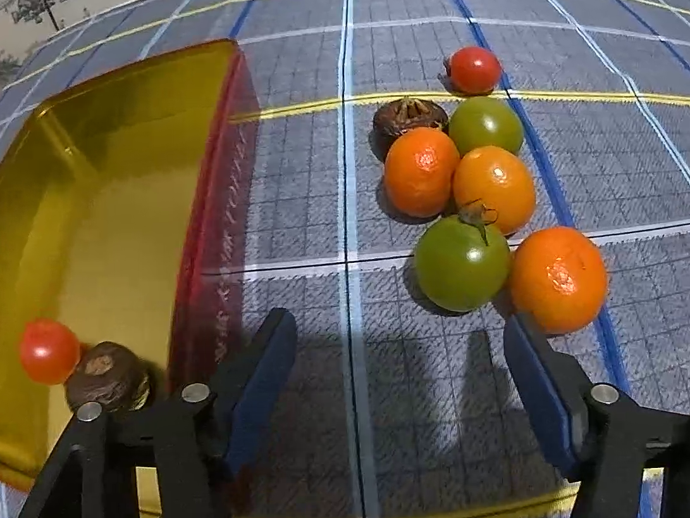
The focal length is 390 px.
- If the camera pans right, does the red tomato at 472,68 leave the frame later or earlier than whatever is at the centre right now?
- later
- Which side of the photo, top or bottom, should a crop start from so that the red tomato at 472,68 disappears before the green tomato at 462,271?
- top
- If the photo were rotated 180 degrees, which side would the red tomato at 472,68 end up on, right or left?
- left
